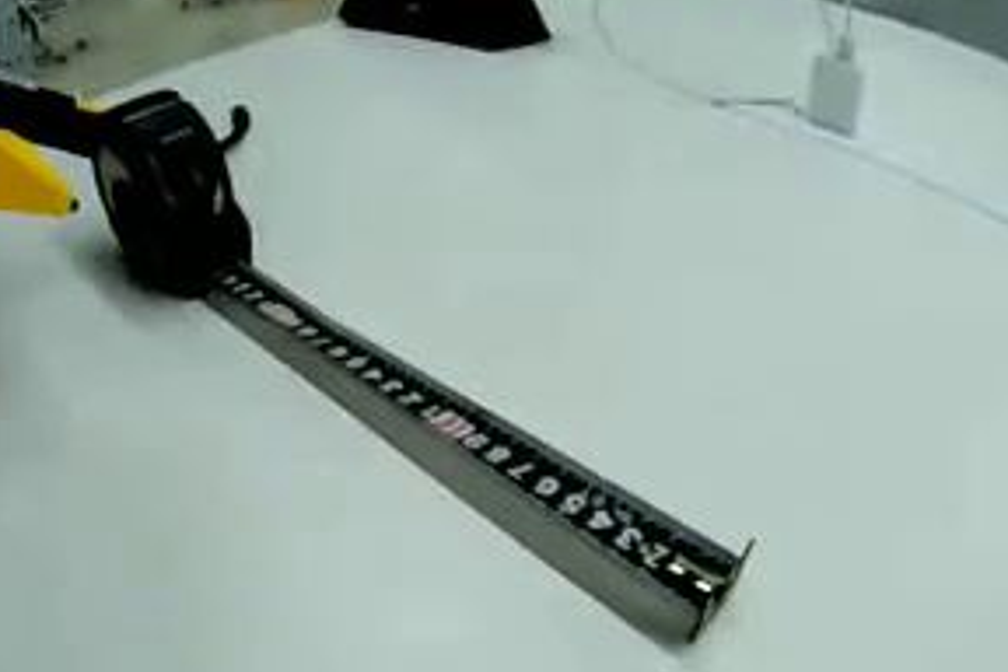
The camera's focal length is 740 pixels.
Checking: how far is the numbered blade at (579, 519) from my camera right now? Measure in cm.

About 20.4 centimeters from the camera.

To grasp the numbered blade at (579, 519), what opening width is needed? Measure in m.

Something like 0.029 meters.

